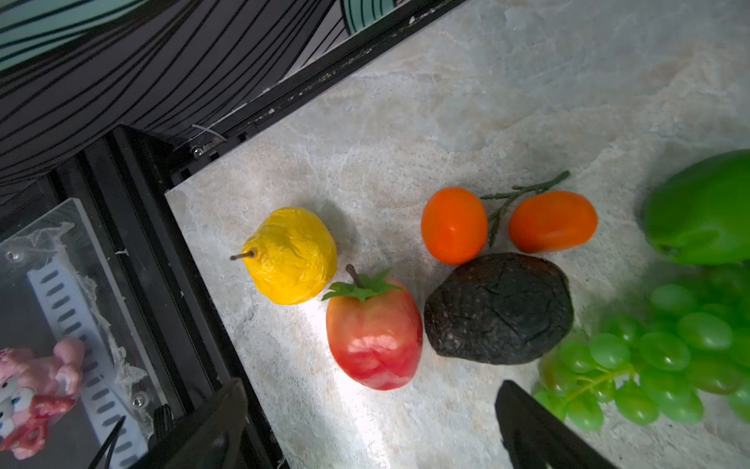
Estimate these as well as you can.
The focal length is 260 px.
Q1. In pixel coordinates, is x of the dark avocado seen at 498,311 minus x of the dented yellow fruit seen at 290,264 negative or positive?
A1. Positive.

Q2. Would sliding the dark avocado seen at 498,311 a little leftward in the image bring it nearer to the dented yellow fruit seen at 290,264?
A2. Yes.

